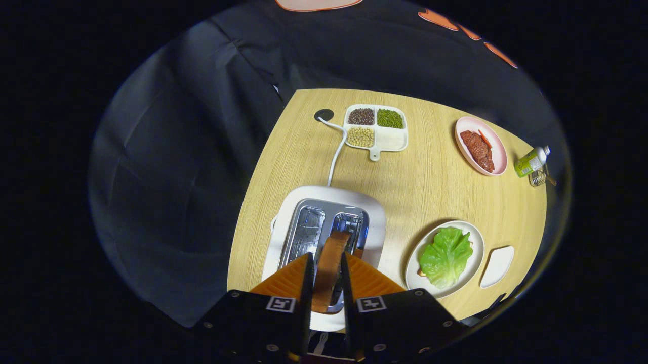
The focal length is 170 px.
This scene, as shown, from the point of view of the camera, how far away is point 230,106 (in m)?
0.544

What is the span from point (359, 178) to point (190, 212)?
0.649 m

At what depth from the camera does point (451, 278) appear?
0.222m

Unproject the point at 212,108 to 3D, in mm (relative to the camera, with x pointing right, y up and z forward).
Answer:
(-497, 394, 496)

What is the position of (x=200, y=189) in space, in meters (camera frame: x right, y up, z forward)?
(-0.527, -0.003, 0.536)

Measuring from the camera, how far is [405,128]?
1.157 feet

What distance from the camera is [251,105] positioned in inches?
24.42

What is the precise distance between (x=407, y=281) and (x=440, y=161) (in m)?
0.317

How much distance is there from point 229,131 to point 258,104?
0.201 meters

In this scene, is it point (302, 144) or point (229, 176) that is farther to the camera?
point (229, 176)

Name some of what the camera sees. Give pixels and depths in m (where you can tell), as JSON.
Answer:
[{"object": "toaster", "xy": [324, 222]}, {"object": "bread slice", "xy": [329, 268], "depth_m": 0.128}, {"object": "wooden table", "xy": [415, 192], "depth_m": 0.320}, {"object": "plate", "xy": [476, 253]}]

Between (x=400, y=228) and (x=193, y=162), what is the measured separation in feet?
2.432

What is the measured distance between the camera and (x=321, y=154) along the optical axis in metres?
0.392

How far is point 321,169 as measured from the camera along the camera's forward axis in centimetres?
38.0

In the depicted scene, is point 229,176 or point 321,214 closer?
point 321,214

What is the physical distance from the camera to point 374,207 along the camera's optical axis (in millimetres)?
170

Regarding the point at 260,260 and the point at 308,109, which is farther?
the point at 308,109

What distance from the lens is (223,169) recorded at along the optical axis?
0.647 m
